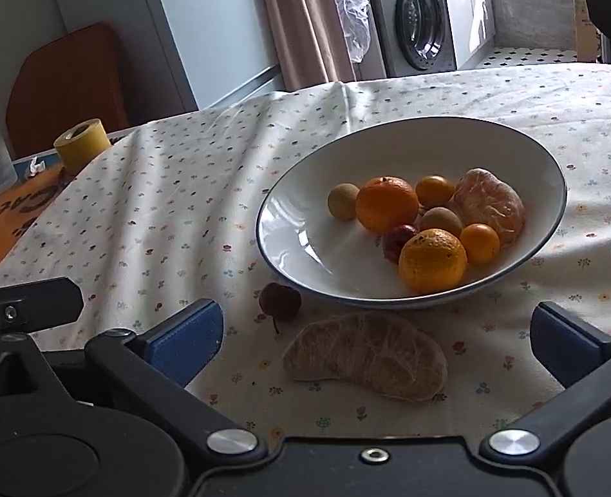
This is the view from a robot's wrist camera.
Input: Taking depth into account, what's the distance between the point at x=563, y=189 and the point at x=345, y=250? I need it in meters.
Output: Around 0.15 meters.
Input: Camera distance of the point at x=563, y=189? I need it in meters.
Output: 0.26 meters or so.
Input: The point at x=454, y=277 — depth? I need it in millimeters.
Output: The point at x=454, y=277 sits about 255 millimeters away.
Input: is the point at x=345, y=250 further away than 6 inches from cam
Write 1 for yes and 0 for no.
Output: 1
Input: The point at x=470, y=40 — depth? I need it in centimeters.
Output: That's 227 centimeters.
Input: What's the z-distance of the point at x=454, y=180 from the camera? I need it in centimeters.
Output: Roughly 35 centimeters.
